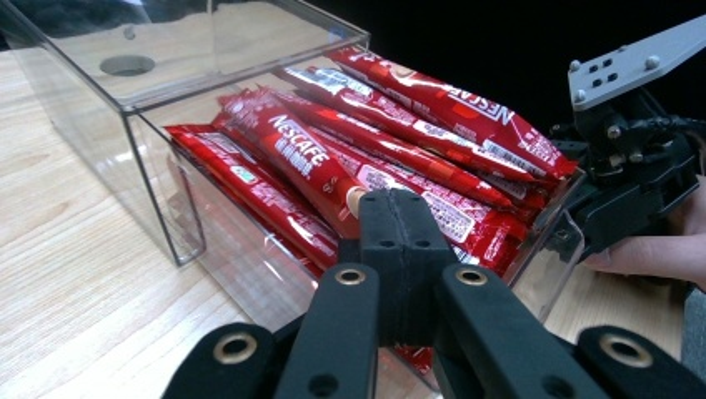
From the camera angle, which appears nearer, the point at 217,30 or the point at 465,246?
the point at 465,246

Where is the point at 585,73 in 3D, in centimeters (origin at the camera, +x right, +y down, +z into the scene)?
(13.7, -7.4, 21.1)

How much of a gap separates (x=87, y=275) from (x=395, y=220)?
20.3 cm

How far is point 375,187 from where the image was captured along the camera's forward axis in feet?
0.523

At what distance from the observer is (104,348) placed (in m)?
0.181

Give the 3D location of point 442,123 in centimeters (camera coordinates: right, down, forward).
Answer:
(4.6, -3.9, 18.7)

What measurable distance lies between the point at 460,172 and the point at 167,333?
17.1cm

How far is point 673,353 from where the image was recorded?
0.746 feet

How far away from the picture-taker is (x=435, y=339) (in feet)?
0.265

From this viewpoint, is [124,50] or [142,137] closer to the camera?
[142,137]

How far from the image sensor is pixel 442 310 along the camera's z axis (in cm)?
7.5

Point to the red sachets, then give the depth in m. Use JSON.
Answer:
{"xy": [392, 150], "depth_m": 0.166}

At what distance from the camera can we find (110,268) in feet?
0.694

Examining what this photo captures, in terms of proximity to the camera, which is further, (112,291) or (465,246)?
(112,291)

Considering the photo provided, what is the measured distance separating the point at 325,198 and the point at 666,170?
189mm

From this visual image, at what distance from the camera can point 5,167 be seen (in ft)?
0.827

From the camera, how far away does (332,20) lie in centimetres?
23.3

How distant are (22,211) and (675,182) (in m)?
0.395
